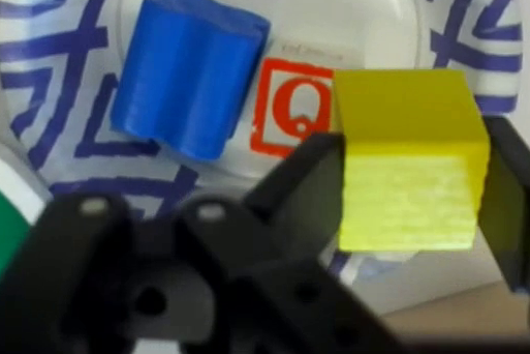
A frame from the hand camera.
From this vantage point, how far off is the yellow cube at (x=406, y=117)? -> Somewhere near 0.163 metres.
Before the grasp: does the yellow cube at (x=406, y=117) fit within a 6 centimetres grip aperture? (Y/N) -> Y.
